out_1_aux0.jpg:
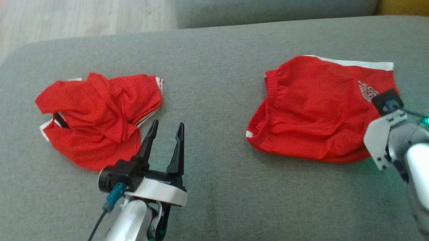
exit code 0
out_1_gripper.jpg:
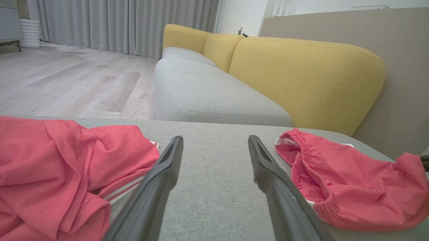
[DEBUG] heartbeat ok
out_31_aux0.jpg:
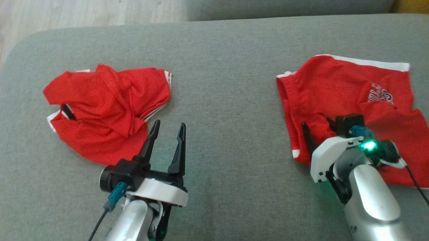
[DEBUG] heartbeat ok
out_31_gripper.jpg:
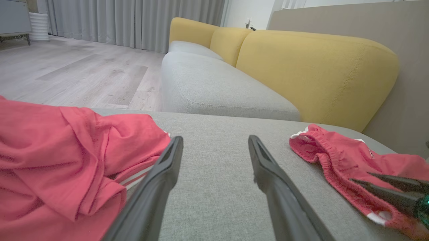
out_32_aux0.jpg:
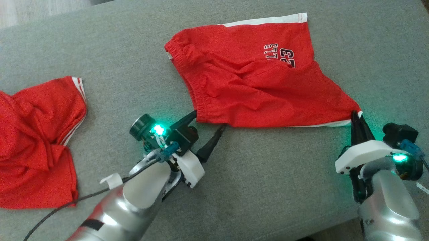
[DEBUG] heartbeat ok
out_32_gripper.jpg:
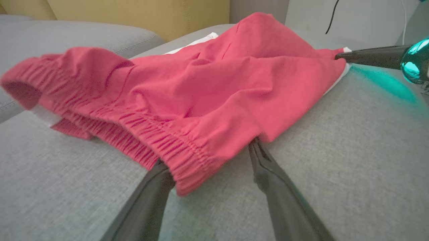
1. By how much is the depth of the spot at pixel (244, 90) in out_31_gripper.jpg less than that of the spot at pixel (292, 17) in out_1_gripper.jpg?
578 mm
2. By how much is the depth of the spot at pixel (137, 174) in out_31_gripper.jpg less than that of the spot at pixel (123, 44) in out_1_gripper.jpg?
2771 mm
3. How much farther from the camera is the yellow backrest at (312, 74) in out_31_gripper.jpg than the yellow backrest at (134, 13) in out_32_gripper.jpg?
110 mm
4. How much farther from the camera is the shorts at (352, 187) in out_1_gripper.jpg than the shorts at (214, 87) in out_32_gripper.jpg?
85 mm
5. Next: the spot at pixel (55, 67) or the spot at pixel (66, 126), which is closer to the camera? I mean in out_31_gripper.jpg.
the spot at pixel (66, 126)
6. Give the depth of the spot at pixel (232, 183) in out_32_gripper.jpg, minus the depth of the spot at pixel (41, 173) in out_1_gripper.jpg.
-26 mm
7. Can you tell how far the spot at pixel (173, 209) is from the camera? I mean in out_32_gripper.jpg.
approximately 91 mm
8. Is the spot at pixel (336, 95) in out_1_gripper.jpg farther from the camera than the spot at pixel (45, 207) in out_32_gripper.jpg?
yes
